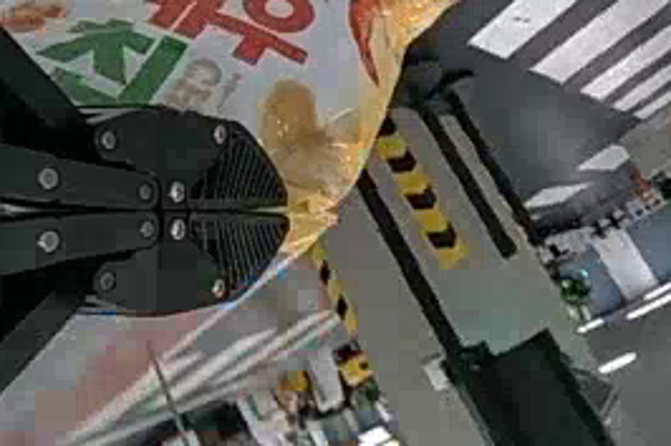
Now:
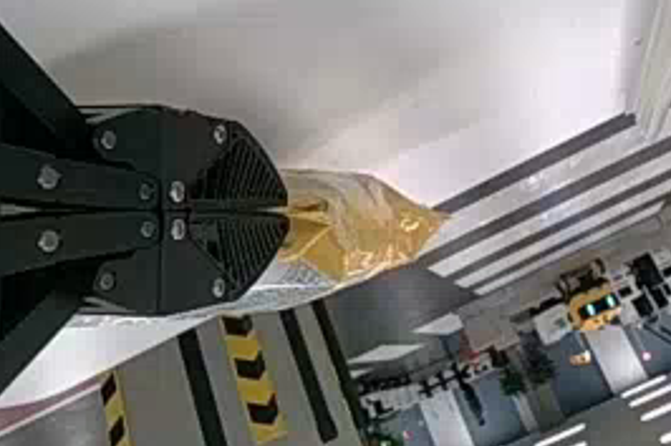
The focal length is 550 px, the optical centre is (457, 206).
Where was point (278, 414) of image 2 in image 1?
[457, 238]
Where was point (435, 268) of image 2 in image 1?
[587, 90]
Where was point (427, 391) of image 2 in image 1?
[600, 233]
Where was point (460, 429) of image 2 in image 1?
[638, 265]
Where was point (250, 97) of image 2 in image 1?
out of view
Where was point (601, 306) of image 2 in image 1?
out of view
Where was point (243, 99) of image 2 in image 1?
out of view
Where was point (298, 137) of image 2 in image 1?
out of view
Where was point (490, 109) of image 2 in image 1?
out of view
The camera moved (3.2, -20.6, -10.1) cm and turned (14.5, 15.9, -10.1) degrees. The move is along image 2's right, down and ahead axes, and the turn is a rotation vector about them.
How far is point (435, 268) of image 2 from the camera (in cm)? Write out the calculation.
Match in image 1: (587, 90)
Lens distortion: small
Corrected for the turn = (587, 90) rotated by (-14.5, -15.9, 10.1) degrees = (436, 242)
Disparity in y = 242 − 268 = -26 px
Pixels from centre = 242 − 206 = 36 px
Depth = (focal length × move down − pixels from centre × move ahead) ÷ disparity = (550 × (-20.6) − 36 × (-10.1)) ÷ (-26) = (-11330 − (-363.6)) ÷ (-26) = -10966.4 ÷ (-26) = 421.8 cm
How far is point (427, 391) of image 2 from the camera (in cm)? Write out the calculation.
Match in image 1: (600, 233)
Lens distortion: small
Corrected for the turn = (600, 233) rotated by (-14.5, -15.9, 10.1) degrees = (428, 386)
Disparity in y = 386 − 391 = -5 px, too small to triangulate
Depth ≈ 1289.1 cm
